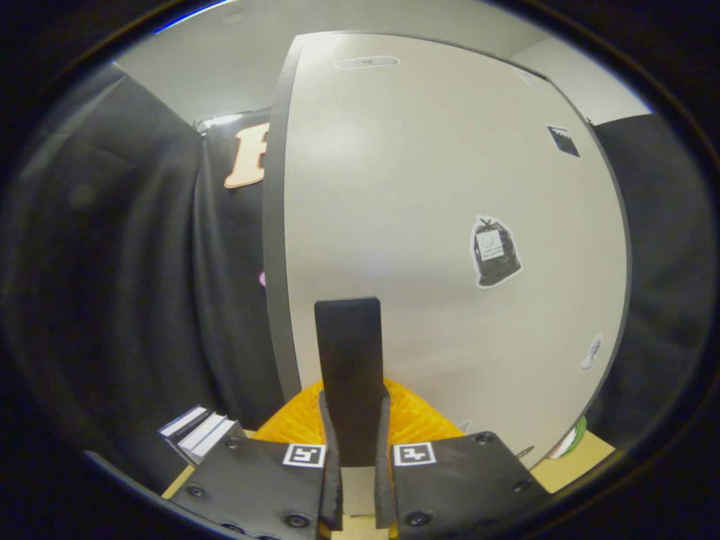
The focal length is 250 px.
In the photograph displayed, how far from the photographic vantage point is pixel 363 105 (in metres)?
0.14

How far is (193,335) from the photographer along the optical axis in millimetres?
664

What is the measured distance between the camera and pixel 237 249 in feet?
2.26

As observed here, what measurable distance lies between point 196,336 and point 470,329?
0.85m

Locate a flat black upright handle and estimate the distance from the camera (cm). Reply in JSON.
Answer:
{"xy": [348, 344], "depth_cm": 10.7}

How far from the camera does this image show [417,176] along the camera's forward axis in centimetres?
14.4

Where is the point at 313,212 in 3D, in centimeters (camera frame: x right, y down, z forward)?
(-2.7, -3.9, 14.0)

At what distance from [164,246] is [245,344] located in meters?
0.45

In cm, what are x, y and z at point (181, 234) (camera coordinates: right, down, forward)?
(-60.7, -14.7, 66.8)

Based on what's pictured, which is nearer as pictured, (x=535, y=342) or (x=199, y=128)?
(x=535, y=342)

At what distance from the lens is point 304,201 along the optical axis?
0.460ft

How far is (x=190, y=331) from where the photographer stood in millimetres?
659

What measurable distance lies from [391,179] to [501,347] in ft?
0.50

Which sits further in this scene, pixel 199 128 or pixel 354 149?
pixel 199 128

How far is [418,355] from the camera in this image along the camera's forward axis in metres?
0.14

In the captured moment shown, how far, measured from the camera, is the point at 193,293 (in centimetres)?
69.9

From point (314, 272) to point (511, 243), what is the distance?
0.13 meters

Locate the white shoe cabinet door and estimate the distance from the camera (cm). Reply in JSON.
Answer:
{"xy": [430, 187], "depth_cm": 14.5}
